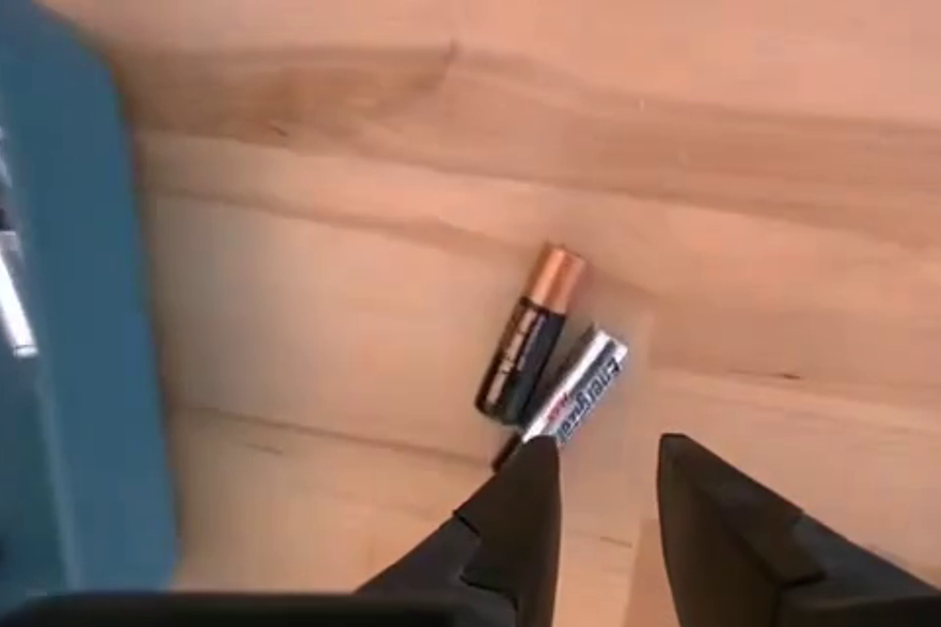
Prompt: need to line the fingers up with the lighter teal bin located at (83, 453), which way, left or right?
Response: Left.

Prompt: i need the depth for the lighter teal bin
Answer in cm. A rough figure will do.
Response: Around 15 cm.

